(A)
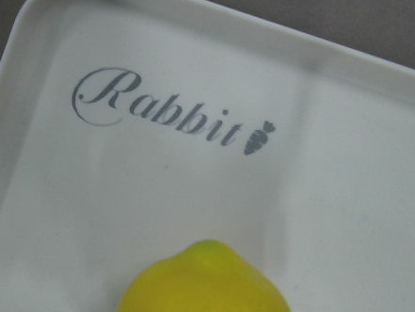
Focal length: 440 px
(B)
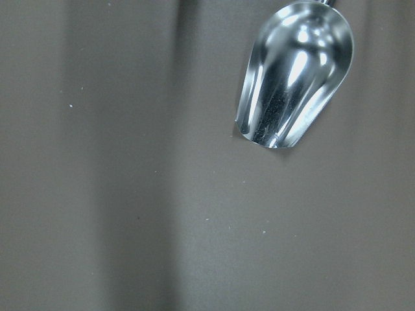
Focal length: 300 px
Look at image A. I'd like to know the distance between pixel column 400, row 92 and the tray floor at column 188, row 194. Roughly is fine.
Around 99 millimetres.
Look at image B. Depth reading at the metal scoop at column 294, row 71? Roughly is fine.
The metal scoop at column 294, row 71 sits about 305 millimetres away.
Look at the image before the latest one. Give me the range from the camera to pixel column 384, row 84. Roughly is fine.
Somewhere near 189 millimetres.
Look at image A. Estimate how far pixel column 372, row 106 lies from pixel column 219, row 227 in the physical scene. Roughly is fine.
Best guess: 83 millimetres.
